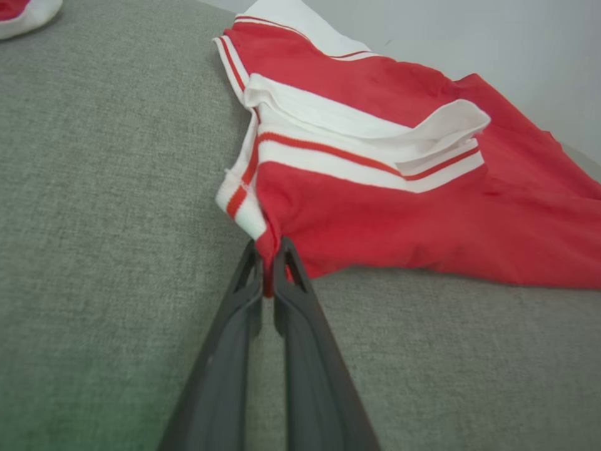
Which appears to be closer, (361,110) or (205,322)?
(205,322)

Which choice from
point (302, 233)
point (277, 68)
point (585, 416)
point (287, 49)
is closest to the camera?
point (302, 233)

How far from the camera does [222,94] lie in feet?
0.537

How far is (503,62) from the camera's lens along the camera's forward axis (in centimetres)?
58.4

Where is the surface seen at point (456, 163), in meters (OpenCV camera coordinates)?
(0.088, -0.035, 0.184)

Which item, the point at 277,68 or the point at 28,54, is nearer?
the point at 28,54

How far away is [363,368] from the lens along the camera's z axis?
11.4 cm

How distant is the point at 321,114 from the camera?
0.178m

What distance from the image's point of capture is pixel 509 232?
0.637ft

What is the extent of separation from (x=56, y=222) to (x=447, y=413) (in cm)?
15.5

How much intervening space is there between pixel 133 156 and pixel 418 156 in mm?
148

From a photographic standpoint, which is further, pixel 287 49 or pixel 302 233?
pixel 287 49

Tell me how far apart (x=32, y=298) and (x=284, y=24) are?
0.260 metres

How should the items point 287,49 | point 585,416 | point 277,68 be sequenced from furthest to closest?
point 287,49 → point 277,68 → point 585,416

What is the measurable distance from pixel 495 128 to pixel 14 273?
351 mm

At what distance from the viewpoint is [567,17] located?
1.759ft

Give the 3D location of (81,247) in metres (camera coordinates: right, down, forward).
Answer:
(-0.071, 0.007, 0.090)

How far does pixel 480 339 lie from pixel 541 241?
9.5 cm

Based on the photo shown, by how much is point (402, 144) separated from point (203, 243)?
0.130 m

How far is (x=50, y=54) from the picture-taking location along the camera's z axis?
128 millimetres

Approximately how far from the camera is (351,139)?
172 millimetres

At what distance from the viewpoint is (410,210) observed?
15.7cm

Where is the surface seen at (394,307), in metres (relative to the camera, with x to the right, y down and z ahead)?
(0.038, 0.034, 0.134)
